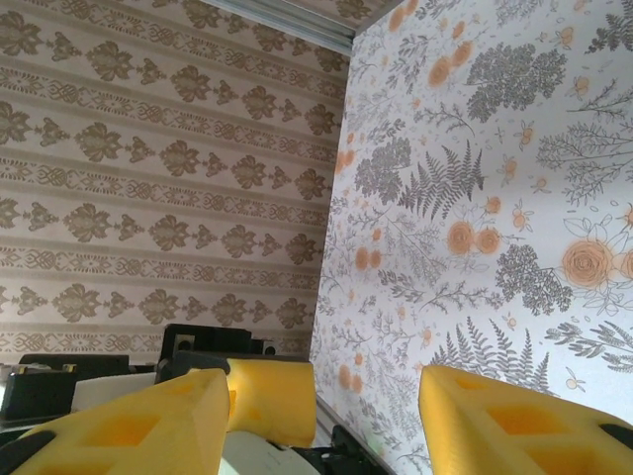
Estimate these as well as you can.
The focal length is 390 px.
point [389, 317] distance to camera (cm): 56.7
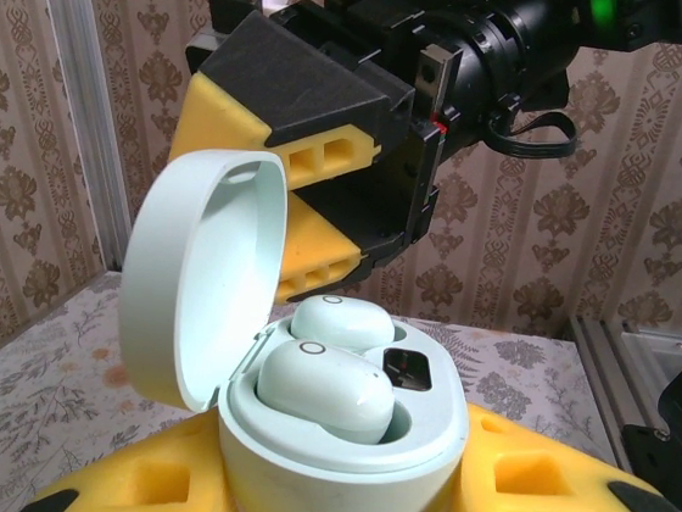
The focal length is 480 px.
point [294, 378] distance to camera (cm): 7.1
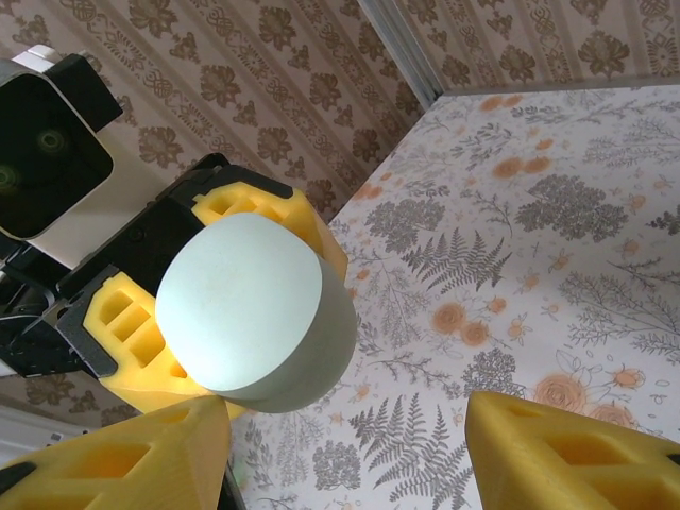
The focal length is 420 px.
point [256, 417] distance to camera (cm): 57.2
